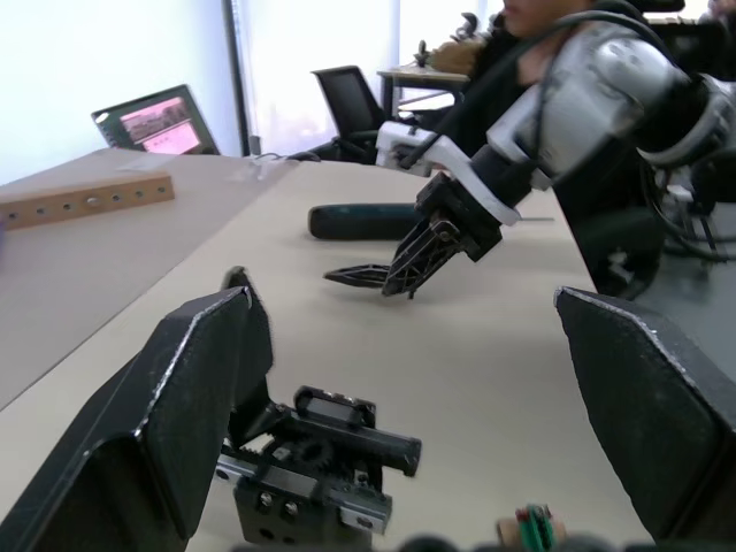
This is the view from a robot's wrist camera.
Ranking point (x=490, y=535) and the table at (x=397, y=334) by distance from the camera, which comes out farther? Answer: The table at (x=397, y=334) is further away.
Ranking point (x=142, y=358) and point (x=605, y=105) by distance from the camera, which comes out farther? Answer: Point (x=605, y=105) is further away.
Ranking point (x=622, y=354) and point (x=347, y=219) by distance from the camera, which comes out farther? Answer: Point (x=347, y=219) is further away.
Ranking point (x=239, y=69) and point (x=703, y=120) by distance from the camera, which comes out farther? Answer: Point (x=239, y=69) is further away.
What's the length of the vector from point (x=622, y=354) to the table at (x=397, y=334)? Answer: My estimate is 0.271 meters.
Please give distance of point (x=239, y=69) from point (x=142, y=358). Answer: approx 1.542 meters
